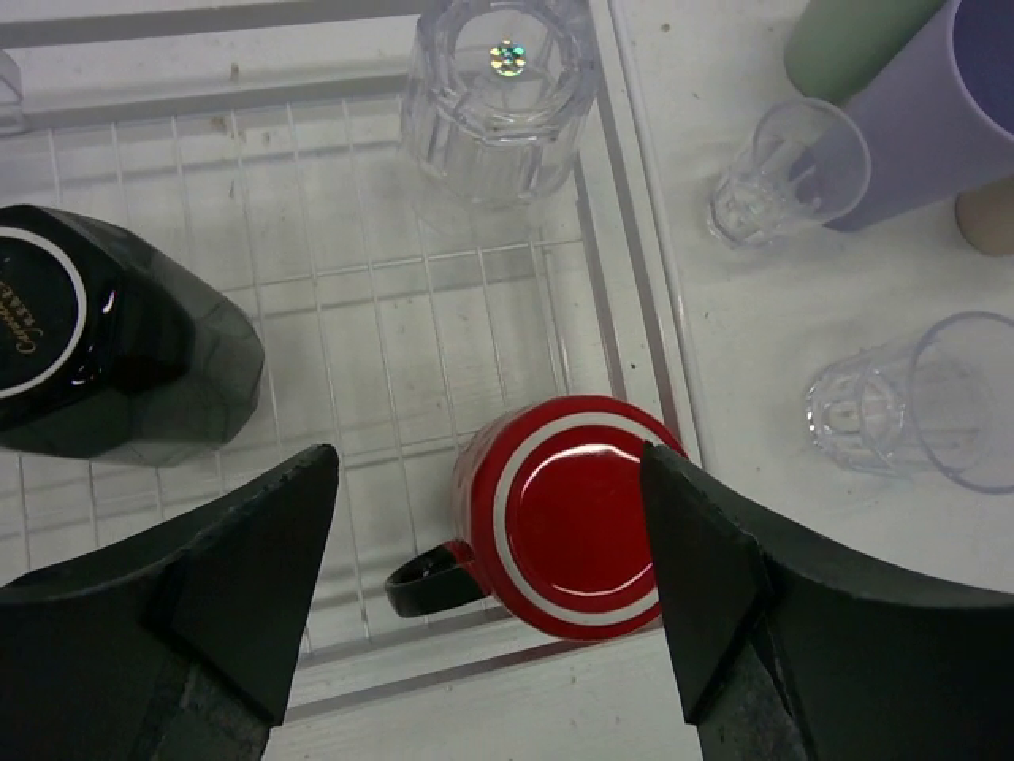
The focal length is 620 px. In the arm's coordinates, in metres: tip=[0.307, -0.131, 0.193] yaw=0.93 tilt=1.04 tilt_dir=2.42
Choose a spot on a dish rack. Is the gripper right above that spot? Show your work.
Dish rack: at (406, 332)
Where the gripper would land: (466, 492)
Gap right in the picture ≈ -0.026 m
Gap up in the picture ≈ 0.087 m
Picture right, in the arm's axes = (cos(yaw), sin(yaw)) = (cos(0.93), sin(0.93)) = (0.598, 0.802)
Picture up, in the arm's axes = (-sin(yaw), cos(yaw)) = (-0.802, 0.598)
Move = gap right × picture right + gap up × picture up = -0.026 × (0.598, 0.802) + 0.087 × (-0.802, 0.598) = (-0.085, 0.031) m
Goal = tip + move = (0.307, -0.131) + (-0.085, 0.031) = (0.222, -0.100) m
Length of the move = √((-0.085)² + 0.031²) = 0.090 m
Lined up (within 0.02 m)? 0.090 ≥ 0.02, so no
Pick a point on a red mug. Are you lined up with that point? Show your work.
Red mug: at (547, 479)
Where the gripper would land: (466, 492)
Gap right in the picture ≈ 0.026 m
Gap up in the picture ≈ 0.004 m
Picture right, in the arm's axes = (cos(yaw), sin(yaw)) = (cos(0.93), sin(0.93)) = (0.598, 0.802)
Picture up, in the arm's axes = (-sin(yaw), cos(yaw)) = (-0.802, 0.598)
Move = gap right × picture right + gap up × picture up = 0.026 × (0.598, 0.802) + 0.004 × (-0.802, 0.598) = (0.012, 0.023) m
Goal = tip + move = (0.307, -0.131) + (0.012, 0.023) = (0.319, -0.108) m
Length of the move = √(0.012² + 0.023²) = 0.026 m
Lined up (within 0.02 m)? 0.026 ≥ 0.02, so no
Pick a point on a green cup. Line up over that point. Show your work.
Green cup: at (843, 40)
Where the gripper would land: (466, 492)
Gap right in the picture ≈ 0.204 m
Gap up in the picture ≈ 0.245 m
Picture right, in the arm's axes = (cos(yaw), sin(yaw)) = (cos(0.93), sin(0.93)) = (0.598, 0.802)
Picture up, in the arm's axes = (-sin(yaw), cos(yaw)) = (-0.802, 0.598)
Move = gap right × picture right + gap up × picture up = 0.204 × (0.598, 0.802) + 0.245 × (-0.802, 0.598) = (-0.074, 0.310) m
Goal = tip + move = (0.307, -0.131) + (-0.074, 0.310) = (0.233, 0.179) m
Length of the move = √((-0.074)² + 0.310²) = 0.319 m
Lined up before the move (within 0.02 m)? 0.319 ≥ 0.02, so no
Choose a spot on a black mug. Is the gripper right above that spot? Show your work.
Black mug: at (132, 363)
Where the gripper would land: (466, 492)
Gap right in the picture ≈ -0.098 m
Gap up in the picture ≈ 0.034 m
Picture right, in the arm's axes = (cos(yaw), sin(yaw)) = (cos(0.93), sin(0.93)) = (0.598, 0.802)
Picture up, in the arm's axes = (-sin(yaw), cos(yaw)) = (-0.802, 0.598)
Move = gap right × picture right + gap up × picture up = -0.098 × (0.598, 0.802) + 0.034 × (-0.802, 0.598) = (-0.086, -0.058) m
Goal = tip + move = (0.307, -0.131) + (-0.086, -0.058) = (0.221, -0.189) m
Length of the move = √((-0.086)² + (-0.058)²) = 0.104 m
Lined up (within 0.02 m)? 0.104 ≥ 0.02, so no
